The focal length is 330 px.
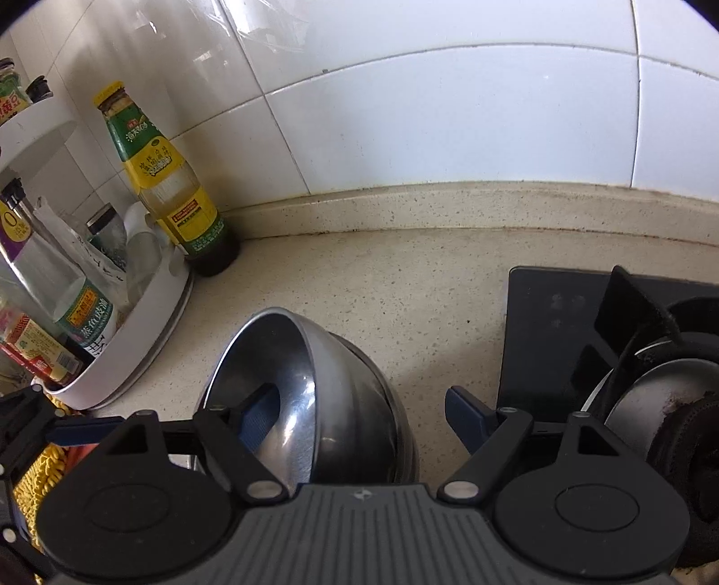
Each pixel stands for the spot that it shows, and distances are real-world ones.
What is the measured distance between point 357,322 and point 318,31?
0.249 metres

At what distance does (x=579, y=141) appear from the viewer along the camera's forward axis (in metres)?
0.204

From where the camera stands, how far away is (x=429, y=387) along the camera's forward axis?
0.212 metres

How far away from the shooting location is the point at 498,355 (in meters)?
0.209

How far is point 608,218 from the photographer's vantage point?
0.228 m

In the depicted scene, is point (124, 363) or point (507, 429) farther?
point (124, 363)

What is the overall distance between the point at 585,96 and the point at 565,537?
0.918ft

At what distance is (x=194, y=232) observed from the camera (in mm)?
339

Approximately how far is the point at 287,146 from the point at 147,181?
15.4 centimetres

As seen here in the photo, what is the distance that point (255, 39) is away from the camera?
0.699 feet

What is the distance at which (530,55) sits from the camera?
16.9 cm

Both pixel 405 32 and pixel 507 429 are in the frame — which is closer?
pixel 507 429

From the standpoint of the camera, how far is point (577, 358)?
180 mm

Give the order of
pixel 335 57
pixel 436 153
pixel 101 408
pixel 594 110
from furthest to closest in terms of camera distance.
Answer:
pixel 101 408, pixel 436 153, pixel 335 57, pixel 594 110

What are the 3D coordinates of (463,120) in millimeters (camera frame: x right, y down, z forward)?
(83, -156, 233)

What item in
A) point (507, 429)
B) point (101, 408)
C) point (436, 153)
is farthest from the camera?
point (101, 408)

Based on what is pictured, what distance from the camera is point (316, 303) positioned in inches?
11.68

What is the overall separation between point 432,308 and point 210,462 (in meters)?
0.209

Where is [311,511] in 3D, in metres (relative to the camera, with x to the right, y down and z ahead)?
(-0.009, 0.035, 0.051)

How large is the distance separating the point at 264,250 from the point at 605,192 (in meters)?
0.365

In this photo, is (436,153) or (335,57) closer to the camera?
(335,57)

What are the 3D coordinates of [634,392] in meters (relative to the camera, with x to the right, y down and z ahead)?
(0.159, 0.047, 0.143)

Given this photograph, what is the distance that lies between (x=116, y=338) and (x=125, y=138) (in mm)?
208
